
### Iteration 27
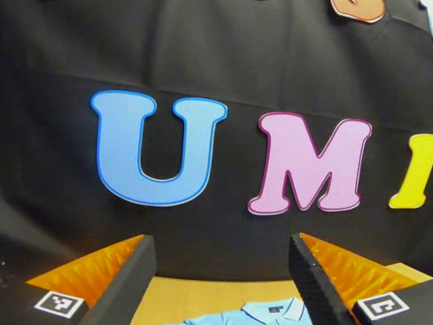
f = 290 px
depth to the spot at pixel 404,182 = 30.1 in.
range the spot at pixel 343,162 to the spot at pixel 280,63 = 13.4 in.
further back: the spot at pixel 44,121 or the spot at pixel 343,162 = The spot at pixel 343,162.
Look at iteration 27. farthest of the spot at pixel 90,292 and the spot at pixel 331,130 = The spot at pixel 331,130.

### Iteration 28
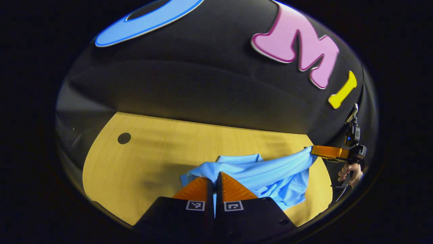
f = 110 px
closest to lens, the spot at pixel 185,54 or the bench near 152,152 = The spot at pixel 185,54.
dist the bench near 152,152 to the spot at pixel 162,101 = 6.8 in.

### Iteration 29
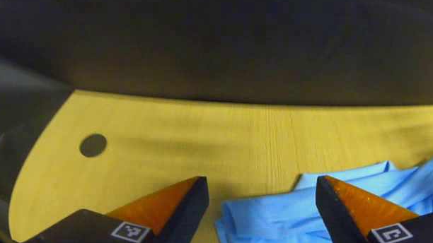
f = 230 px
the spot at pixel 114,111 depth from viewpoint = 16.3 in.
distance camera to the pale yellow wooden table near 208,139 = 14.4 in.
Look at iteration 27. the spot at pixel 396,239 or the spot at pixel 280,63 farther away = The spot at pixel 396,239.
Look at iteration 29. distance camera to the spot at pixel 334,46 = 9.5 in.
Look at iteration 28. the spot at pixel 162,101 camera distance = 11.5 in.
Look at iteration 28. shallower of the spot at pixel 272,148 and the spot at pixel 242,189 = The spot at pixel 242,189.
